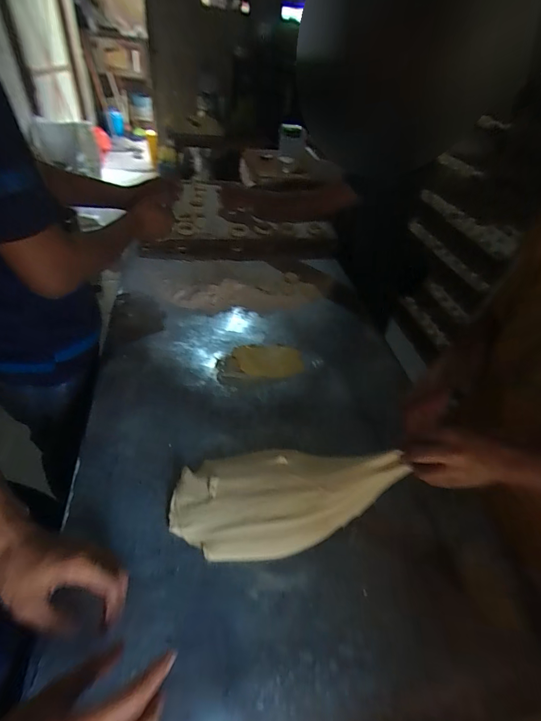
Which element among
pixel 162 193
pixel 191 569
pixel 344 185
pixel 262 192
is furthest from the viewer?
pixel 262 192

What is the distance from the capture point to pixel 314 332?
0.83 m

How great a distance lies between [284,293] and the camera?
91.5 cm

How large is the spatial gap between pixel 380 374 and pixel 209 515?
413mm

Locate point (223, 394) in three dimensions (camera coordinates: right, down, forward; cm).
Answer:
(-8.9, 6.4, 66.0)

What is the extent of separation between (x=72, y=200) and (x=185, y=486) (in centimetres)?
80.3

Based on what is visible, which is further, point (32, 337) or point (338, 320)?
point (338, 320)

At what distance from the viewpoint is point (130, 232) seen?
2.938 feet

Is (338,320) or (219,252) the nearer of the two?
(338,320)

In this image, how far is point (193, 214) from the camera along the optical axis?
1.13 meters

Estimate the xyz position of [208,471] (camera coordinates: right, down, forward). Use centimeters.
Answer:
(-9.3, 16.7, 52.4)

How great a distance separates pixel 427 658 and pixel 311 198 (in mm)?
1110

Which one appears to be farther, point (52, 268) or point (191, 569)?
point (52, 268)

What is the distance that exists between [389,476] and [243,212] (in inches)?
37.68

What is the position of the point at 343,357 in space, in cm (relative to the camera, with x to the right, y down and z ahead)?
(15.6, -0.7, 74.3)

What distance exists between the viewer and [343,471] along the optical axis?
0.53m

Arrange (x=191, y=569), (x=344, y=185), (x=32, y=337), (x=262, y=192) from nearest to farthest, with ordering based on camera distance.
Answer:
(x=191, y=569) → (x=32, y=337) → (x=344, y=185) → (x=262, y=192)

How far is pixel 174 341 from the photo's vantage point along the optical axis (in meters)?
0.76

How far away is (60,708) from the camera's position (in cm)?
27.1

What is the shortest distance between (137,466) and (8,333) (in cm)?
34.4

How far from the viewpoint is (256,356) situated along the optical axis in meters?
0.73

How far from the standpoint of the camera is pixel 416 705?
36.7cm

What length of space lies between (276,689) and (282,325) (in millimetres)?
637
